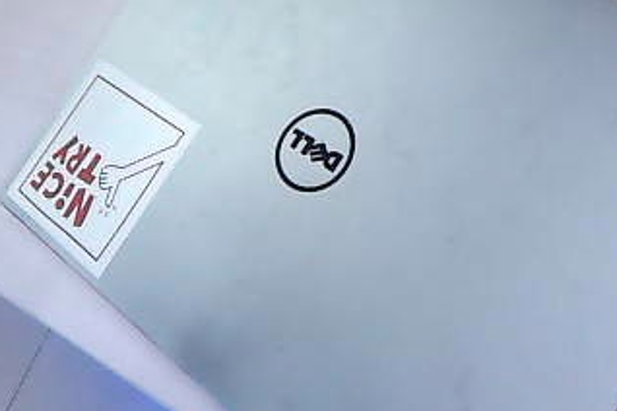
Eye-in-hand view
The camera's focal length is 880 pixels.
Prompt: Is the laptop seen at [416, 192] lost if only the right half of the frame is kept?
Response: no

Prompt: Taking min over x of the image's centre point and the laptop, which would be picked, the centre or the object?
Response: the centre

